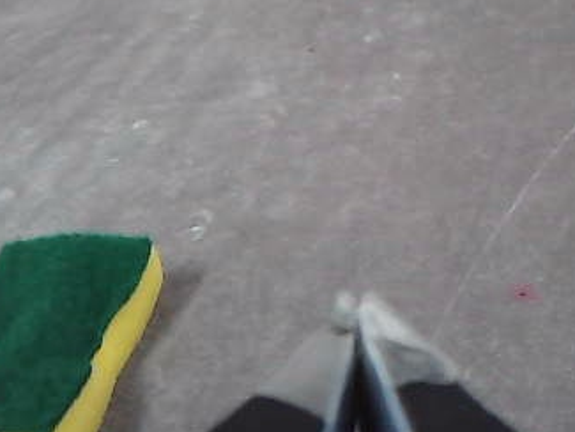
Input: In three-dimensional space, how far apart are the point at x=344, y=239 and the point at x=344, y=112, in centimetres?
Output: 11.5 centimetres
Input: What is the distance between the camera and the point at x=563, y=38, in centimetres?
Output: 45.6 centimetres
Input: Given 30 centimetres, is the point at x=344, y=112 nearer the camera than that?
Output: no
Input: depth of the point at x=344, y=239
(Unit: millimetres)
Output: 353 millimetres
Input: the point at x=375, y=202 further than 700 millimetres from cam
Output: no
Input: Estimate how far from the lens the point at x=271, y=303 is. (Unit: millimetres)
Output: 330 millimetres
